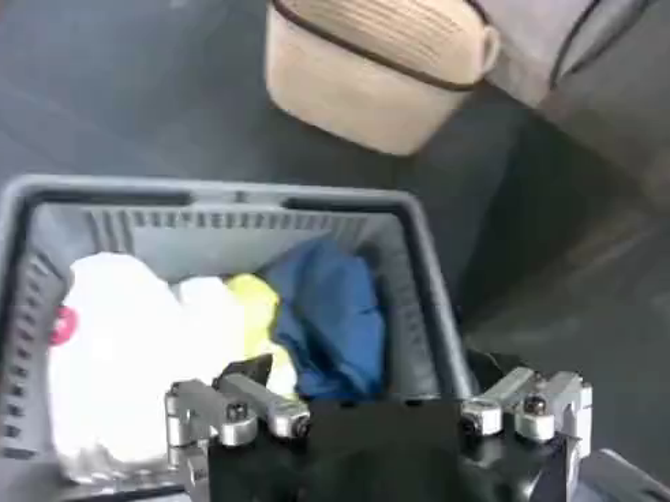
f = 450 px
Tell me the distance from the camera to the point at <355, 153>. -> 813 millimetres
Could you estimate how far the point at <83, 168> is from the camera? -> 655 millimetres
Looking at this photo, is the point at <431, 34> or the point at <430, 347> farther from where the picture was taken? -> the point at <431, 34>
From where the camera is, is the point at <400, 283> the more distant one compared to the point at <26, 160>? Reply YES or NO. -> NO
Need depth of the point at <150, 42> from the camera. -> 819 millimetres
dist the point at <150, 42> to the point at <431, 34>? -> 497 millimetres
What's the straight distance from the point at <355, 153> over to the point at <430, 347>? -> 444 millimetres
